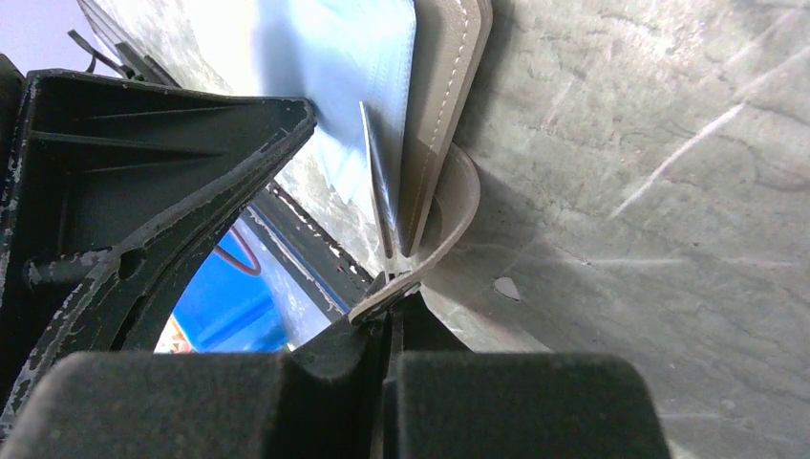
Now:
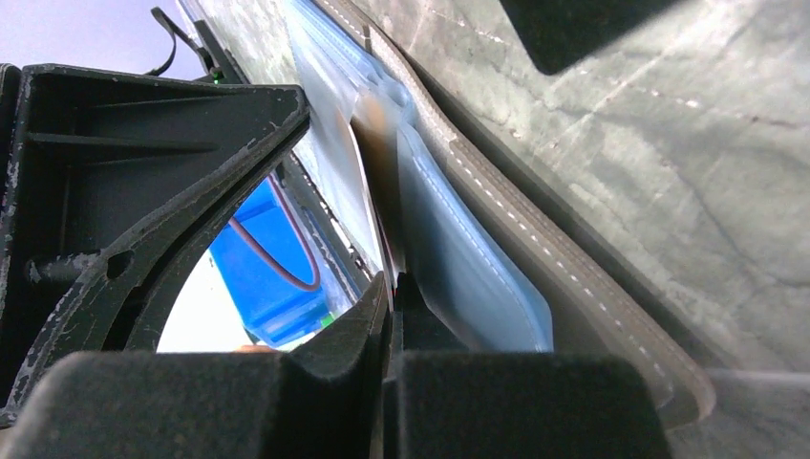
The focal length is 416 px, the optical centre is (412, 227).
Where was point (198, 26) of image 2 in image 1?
[119, 47]
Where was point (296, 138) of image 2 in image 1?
moved
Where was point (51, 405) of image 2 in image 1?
on the gripper
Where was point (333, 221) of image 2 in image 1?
hidden
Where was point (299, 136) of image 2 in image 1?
moved
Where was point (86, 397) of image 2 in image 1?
on the gripper
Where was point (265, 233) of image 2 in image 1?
hidden
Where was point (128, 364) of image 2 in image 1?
on the gripper
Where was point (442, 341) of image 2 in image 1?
on the gripper
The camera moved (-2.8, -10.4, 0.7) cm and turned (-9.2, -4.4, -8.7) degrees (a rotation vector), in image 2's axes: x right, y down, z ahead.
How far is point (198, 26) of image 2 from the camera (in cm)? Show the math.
Same point in image 1: (119, 47)
Lens distortion: small
Without the rotation = (119, 47) rotated by (9.2, 4.4, 8.7) degrees = (176, -71)
Disparity in y = -71 - 26 = -97 px
Pixels from centre = -71 - 227 = -298 px
Depth = (focal length * move down - pixels from centre * move ahead) / disparity = (416 * (-10.4) - (-298) * 0.7) / (-97) = (-4326.4 - (-208.6)) / (-97) = -4117.8 / (-97) = 42.5 cm
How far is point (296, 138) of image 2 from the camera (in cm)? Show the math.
Same point in image 1: it moved, so can't triangulate
Depth ~ 15.4 cm
